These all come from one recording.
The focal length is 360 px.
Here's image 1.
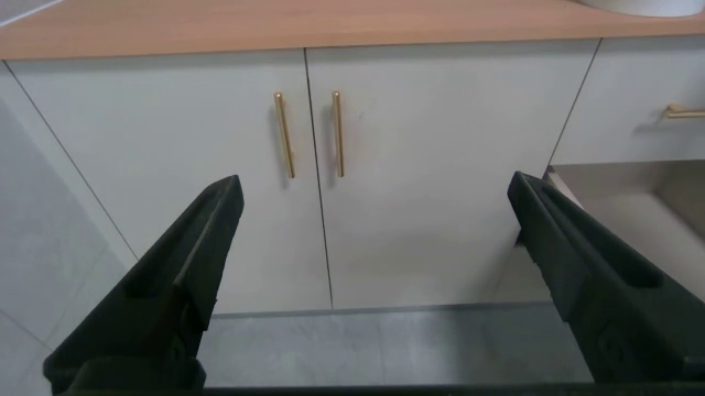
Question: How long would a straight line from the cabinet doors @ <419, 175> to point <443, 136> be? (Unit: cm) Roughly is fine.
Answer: 9 cm or so.

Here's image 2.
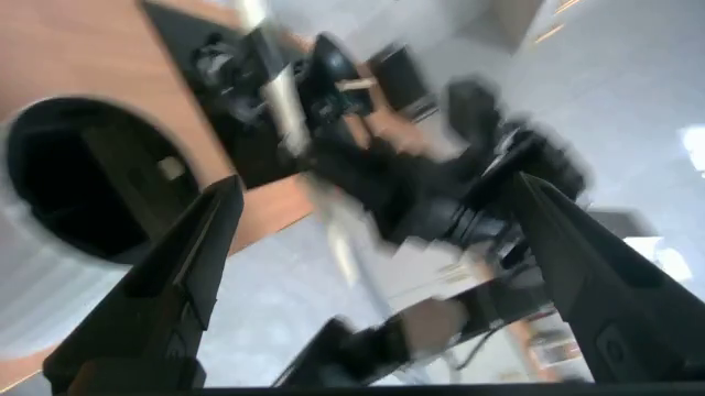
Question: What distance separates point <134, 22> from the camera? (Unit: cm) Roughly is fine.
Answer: Somewhere near 65 cm.

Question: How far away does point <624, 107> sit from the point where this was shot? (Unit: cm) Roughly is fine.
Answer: Roughly 186 cm.

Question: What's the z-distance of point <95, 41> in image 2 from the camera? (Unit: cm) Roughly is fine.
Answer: Roughly 55 cm from the viewpoint.

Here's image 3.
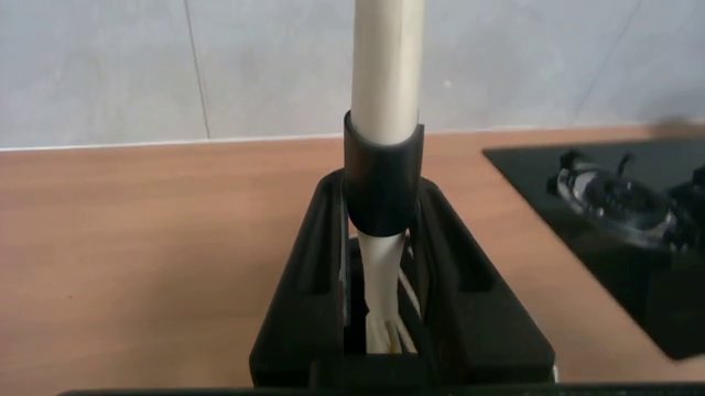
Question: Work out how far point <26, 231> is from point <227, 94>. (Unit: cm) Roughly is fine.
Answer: My estimate is 35 cm.

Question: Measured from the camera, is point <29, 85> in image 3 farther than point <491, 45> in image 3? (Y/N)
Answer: N

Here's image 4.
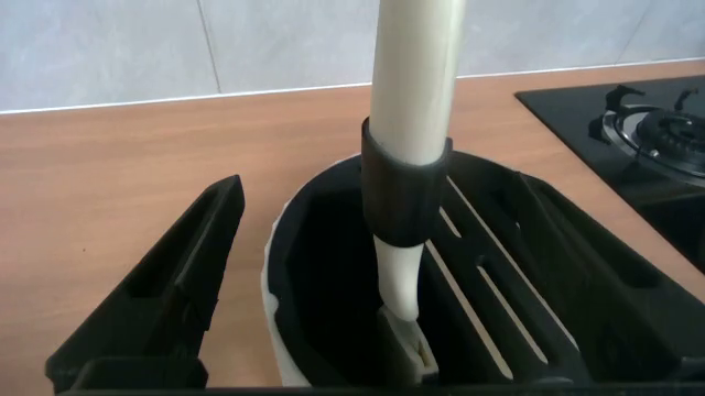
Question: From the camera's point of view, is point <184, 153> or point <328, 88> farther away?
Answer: I think point <328, 88>.

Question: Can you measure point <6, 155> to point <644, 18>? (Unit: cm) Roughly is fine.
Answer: Around 116 cm.

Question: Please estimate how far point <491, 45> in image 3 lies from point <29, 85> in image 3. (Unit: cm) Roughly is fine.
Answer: Best guess: 78 cm.

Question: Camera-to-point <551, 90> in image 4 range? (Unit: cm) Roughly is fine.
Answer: Approximately 70 cm.

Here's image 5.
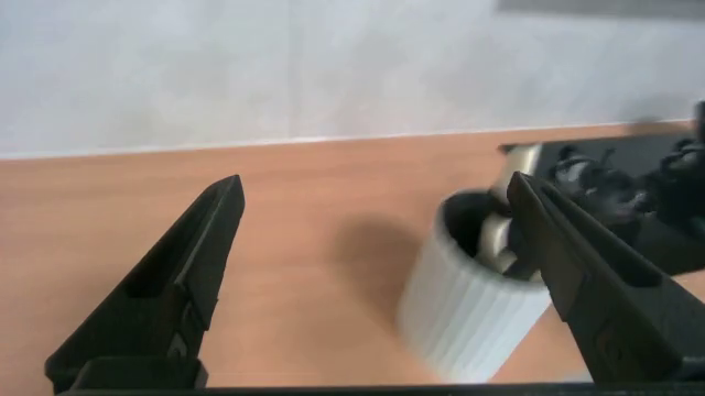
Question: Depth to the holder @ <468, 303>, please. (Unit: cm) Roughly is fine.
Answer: The depth is 37 cm.

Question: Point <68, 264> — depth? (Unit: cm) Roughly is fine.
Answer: The depth is 50 cm.

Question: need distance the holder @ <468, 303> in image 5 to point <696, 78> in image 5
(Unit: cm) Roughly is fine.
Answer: Looks like 106 cm.

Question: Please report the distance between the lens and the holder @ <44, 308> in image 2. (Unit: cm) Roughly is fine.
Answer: Roughly 27 cm from the viewpoint.

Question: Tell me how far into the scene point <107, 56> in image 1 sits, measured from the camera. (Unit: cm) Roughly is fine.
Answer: Estimated at 46 cm.

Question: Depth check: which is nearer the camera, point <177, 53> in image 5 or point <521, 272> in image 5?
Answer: It looks like point <521, 272> in image 5 is nearer.

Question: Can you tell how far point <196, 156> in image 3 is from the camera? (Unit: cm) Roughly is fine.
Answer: 59 cm from the camera.

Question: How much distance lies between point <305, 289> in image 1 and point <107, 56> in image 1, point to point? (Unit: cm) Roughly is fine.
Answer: roughly 62 cm

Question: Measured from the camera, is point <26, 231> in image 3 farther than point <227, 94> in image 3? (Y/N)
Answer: N

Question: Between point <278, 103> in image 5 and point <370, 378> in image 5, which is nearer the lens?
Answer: It's point <370, 378> in image 5.

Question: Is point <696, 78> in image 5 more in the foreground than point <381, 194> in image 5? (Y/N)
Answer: N

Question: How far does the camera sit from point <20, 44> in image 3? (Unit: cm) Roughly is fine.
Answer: I'd say 50 cm.

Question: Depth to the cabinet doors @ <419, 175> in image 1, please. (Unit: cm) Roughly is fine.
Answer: Its depth is about 65 cm.

